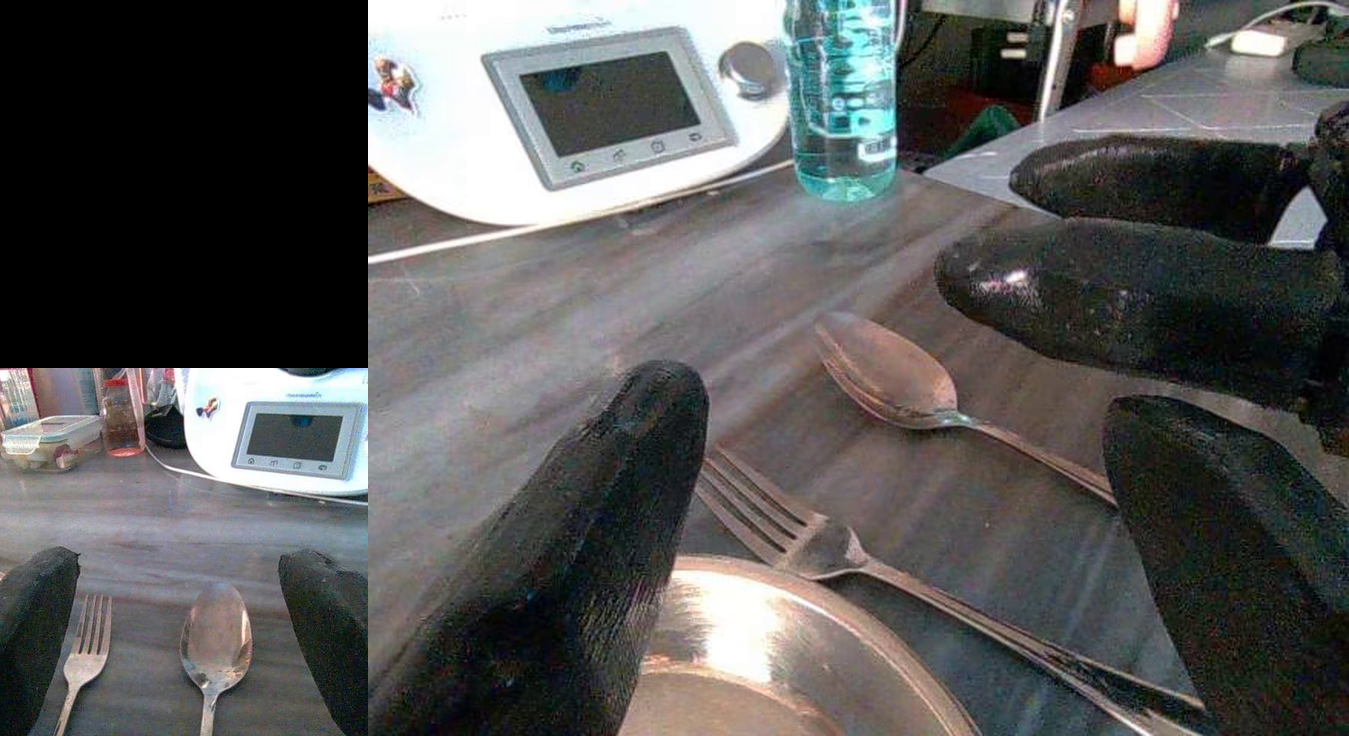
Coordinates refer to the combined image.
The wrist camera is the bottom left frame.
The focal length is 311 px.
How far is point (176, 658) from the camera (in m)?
0.183
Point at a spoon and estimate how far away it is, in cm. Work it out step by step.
Pixel: (215, 636)
Opposite edges: (181, 659), (250, 659)
Size in pixels = 250 − 181 = 69 px
Real size ≈ 4.0 cm
Distance = focal length × real size / size in pixels = 311 × 4.0 / 69 = 18.0 cm
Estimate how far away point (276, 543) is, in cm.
28.1
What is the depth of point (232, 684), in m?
0.163
